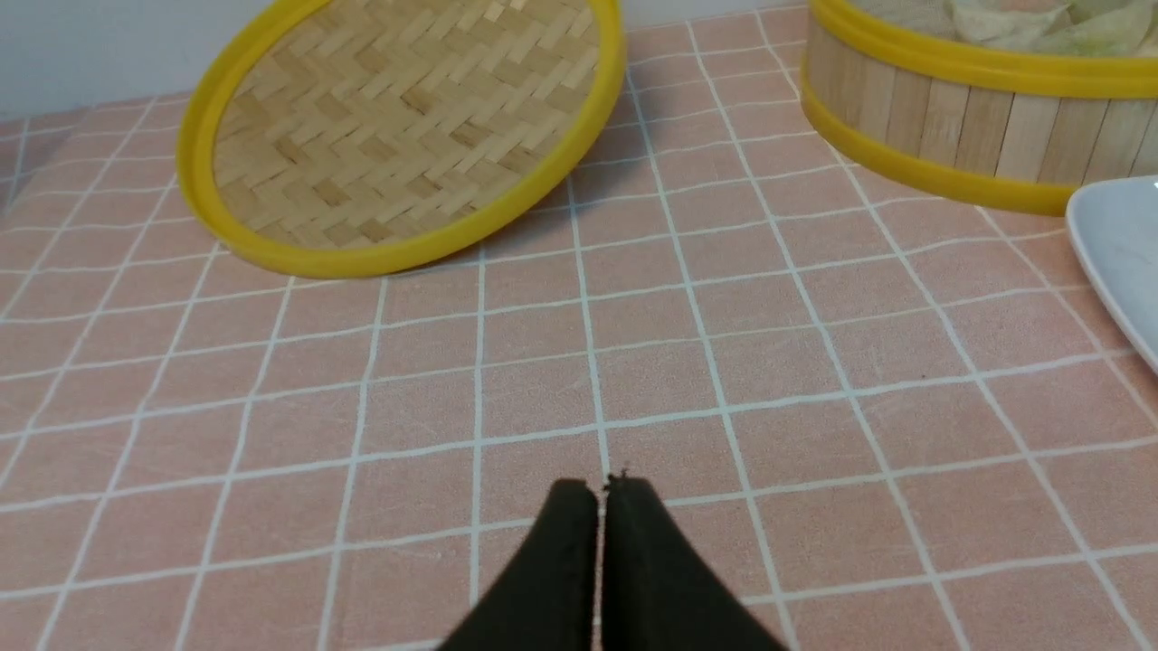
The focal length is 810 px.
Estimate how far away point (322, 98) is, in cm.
48.7
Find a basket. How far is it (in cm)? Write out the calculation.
Position in the image: (995, 127)
Endpoints: (955, 199), (993, 50)
Span in the image = sqrt((993 - 955)**2 + (199 - 50)**2) = 154 px
Real span ~ 7.0 cm
Depth = focal length * real span / span in the image = 810 * 7.0 / 154 = 36.8 cm
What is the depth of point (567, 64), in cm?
43.5
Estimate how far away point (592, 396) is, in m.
0.322
